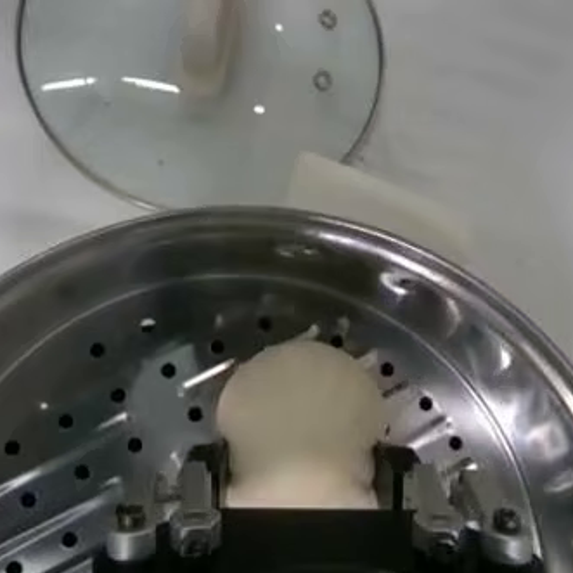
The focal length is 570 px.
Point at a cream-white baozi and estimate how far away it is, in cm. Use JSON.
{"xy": [298, 416], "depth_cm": 22.3}
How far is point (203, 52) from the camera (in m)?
0.386
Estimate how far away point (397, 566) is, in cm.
14.6
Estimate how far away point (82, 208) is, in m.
0.413
